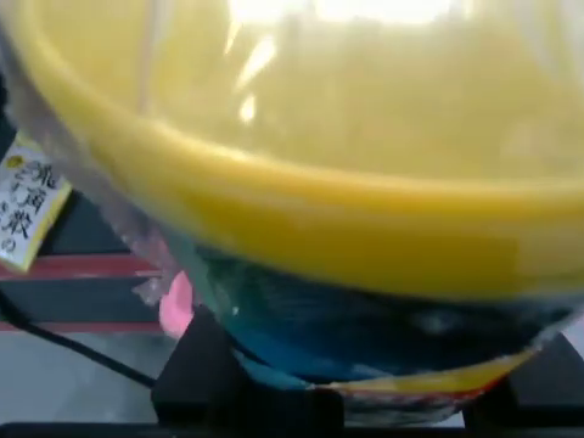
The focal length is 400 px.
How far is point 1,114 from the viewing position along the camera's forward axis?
0.671 m

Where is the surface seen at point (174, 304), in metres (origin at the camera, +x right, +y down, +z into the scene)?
(-0.083, 0.061, 0.289)

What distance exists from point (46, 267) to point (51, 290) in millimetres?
500

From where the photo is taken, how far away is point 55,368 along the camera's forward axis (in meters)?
1.004

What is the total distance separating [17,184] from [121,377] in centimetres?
57.3

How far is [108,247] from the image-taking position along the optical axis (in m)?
0.557

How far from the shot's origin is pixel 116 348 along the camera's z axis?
39.31 inches

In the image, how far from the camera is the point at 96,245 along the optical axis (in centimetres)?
56.0

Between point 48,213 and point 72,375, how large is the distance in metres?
0.607

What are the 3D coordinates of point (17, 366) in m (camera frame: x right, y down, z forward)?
(-0.666, 0.361, 1.022)

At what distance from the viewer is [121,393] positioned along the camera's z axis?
3.157ft

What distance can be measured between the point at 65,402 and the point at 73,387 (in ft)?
0.118

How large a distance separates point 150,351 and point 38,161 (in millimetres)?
561

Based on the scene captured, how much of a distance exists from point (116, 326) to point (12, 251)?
45.3 centimetres

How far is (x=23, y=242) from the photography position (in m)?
0.555

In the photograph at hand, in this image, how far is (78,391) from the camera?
980mm

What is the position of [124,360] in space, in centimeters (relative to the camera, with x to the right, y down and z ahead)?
(-39.9, 34.1, 98.7)

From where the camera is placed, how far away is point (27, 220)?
1.849 feet
